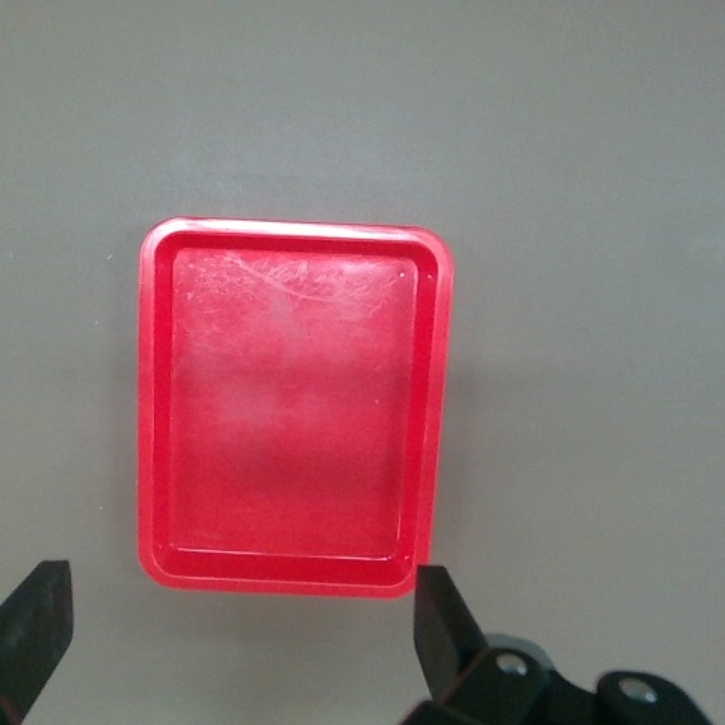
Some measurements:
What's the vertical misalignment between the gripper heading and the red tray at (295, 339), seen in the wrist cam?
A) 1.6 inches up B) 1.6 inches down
A)
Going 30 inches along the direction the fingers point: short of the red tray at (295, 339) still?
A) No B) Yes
A)
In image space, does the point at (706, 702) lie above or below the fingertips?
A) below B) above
A)
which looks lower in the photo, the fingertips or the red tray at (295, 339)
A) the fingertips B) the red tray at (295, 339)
A)
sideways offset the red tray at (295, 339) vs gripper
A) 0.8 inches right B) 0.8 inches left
A)
